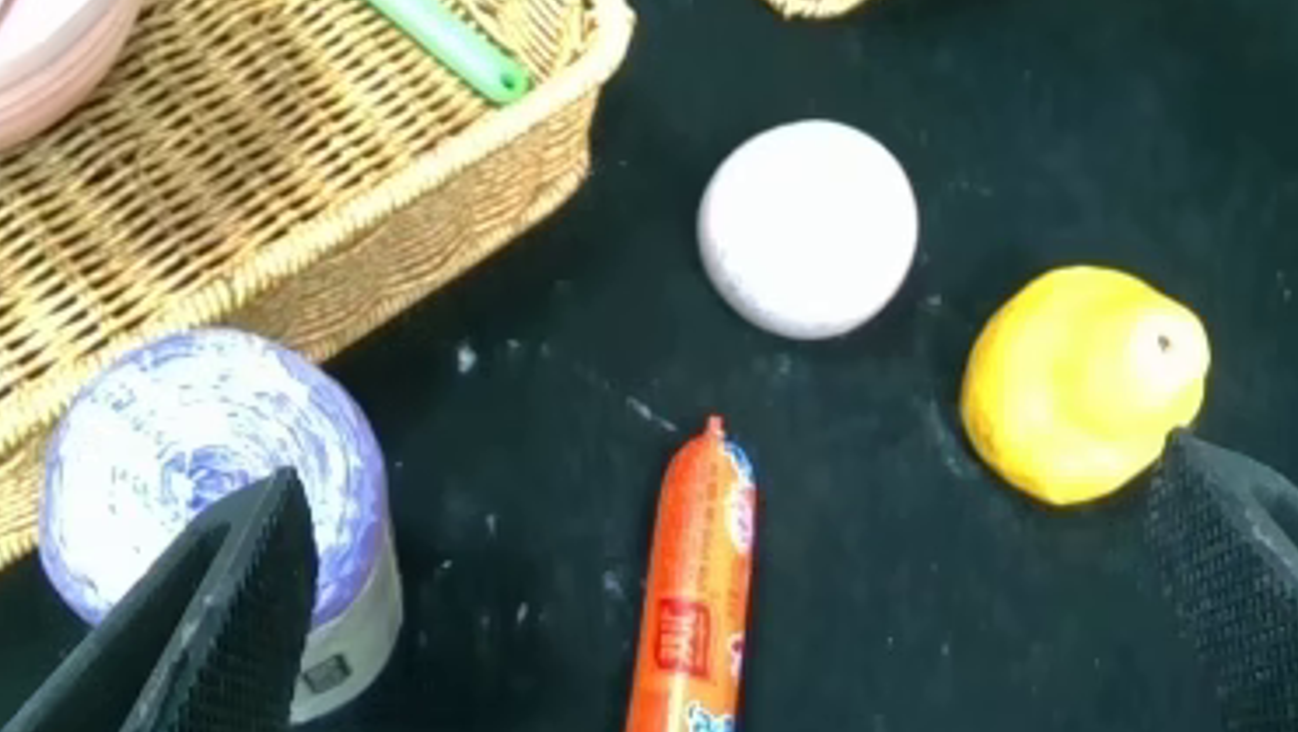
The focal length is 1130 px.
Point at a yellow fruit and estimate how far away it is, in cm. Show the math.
Position in the image: (1086, 373)
Endpoints: (996, 466), (1164, 298)
Size in pixels = √((1164 - 996)² + (466 - 298)²) = 238 px
Real size ≈ 6.9 cm
Distance from the camera = focal length · real size / size in pixels = 1130 · 6.9 / 238 = 32.8 cm
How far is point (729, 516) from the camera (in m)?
0.321
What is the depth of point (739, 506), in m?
0.324
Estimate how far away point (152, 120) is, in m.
0.339
